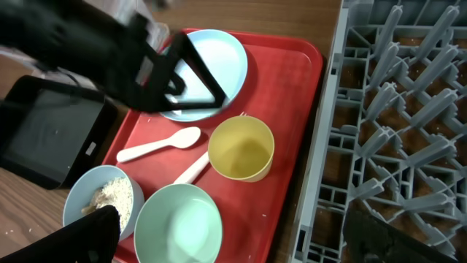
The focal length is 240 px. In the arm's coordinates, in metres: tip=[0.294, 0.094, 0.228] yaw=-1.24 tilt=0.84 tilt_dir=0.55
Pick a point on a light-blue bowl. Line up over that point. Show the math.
Light-blue bowl: at (101, 174)
Where the gripper would land: (272, 224)
Offset right in the picture ≈ -0.258 m
Offset up in the picture ≈ 0.068 m
Picture right, in the arm's axes = (cos(yaw), sin(yaw)) = (cos(-1.24), sin(-1.24)) = (0.325, -0.946)
Picture up, in the arm's axes = (-sin(yaw), cos(yaw)) = (0.946, 0.325)
Move = offset right * picture right + offset up * picture up = -0.258 * (0.325, -0.946) + 0.068 * (0.946, 0.325) = (-0.020, 0.266) m
Goal = tip + move = (0.294, 0.094) + (-0.020, 0.266) = (0.274, 0.360) m
Distance to move = sqrt((-0.020)^2 + 0.266^2) = 0.267 m
Lined up before moving (within 0.02 m)? 0.267 >= 0.02, so no
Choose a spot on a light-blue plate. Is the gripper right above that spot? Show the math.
Light-blue plate: at (220, 47)
Where the gripper would land: (272, 224)
Offset right in the picture ≈ -0.080 m
Offset up in the picture ≈ 0.300 m
Picture right, in the arm's axes = (cos(yaw), sin(yaw)) = (cos(-1.24), sin(-1.24)) = (0.325, -0.946)
Picture up, in the arm's axes = (-sin(yaw), cos(yaw)) = (0.946, 0.325)
Move = offset right * picture right + offset up * picture up = -0.080 * (0.325, -0.946) + 0.300 * (0.946, 0.325) = (0.258, 0.173) m
Goal = tip + move = (0.294, 0.094) + (0.258, 0.173) = (0.552, 0.267) m
Distance to move = sqrt(0.258^2 + 0.173^2) = 0.311 m
Lined up (within 0.02 m)? 0.311 >= 0.02, so no
